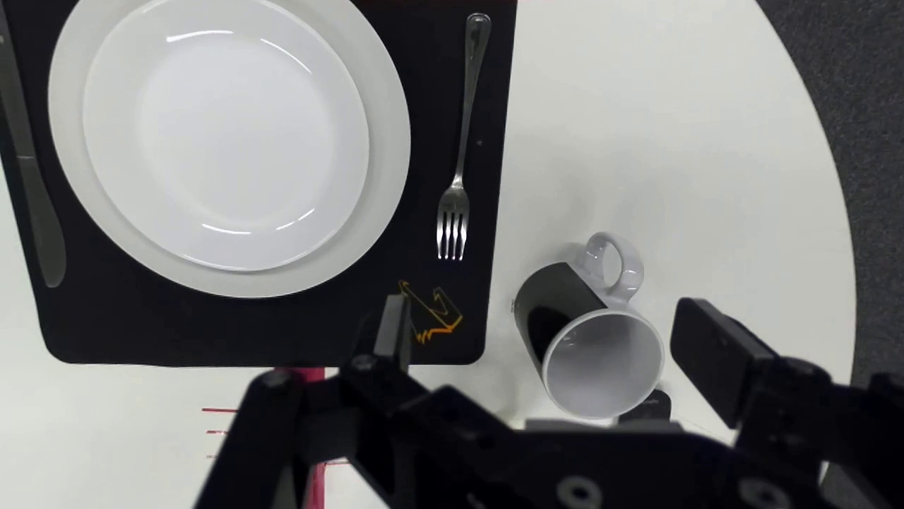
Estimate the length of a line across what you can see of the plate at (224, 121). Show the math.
Actual size ≈ 19.0 cm
Edges: (85, 135), (367, 135)
Apparent size = 367 − 85 = 282 px
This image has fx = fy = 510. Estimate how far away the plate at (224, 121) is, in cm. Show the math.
Depth = focal length × actual size ÷ apparent size = 510 × 19.0 ÷ 282 = 34.4 cm
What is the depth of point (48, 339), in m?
0.43
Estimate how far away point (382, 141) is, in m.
0.38
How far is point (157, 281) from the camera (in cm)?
41.6
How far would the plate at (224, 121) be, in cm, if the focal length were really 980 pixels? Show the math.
Depth = focal length × actual size ÷ apparent size = 980 × 19.0 ÷ 282 = 66.0 cm
